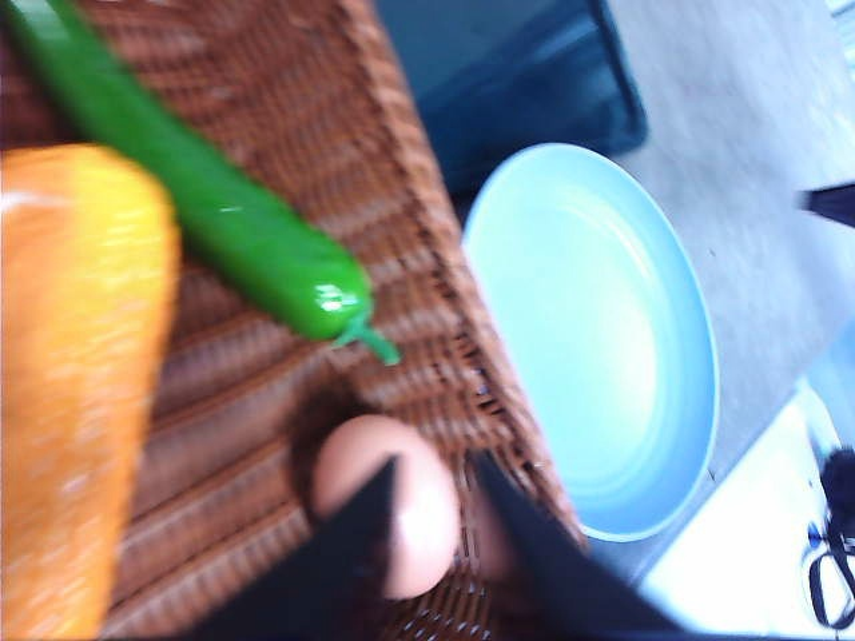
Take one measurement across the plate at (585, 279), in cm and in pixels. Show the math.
Actual size: about 20.3 cm
Opposite edges: (530, 147), (682, 505)
Size in the image = sqrt((682 - 530)^2 + (505 - 147)^2) = 389 px
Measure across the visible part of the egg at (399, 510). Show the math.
Actual size: about 5.8 cm
Opposite edges: (334, 432), (448, 568)
Size in the image = sqrt((448 - 334)^2 + (568 - 432)^2) = 177 px
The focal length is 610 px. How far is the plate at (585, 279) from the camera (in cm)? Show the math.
Distance = focal length * actual size / size in the image = 610 * 20.3 / 389 = 31.8 cm
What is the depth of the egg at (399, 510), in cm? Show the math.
Distance = focal length * actual size / size in the image = 610 * 5.8 / 177 = 20.0 cm
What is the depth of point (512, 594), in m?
0.095
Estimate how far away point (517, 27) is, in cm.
35.3
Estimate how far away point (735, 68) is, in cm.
55.0
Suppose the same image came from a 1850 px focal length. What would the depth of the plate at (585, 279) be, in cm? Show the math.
Distance = focal length * actual size / size in the image = 1850 * 20.3 / 389 = 96.5 cm
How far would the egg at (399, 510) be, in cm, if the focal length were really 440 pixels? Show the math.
Distance = focal length * actual size / size in the image = 440 * 5.8 / 177 = 14.4 cm
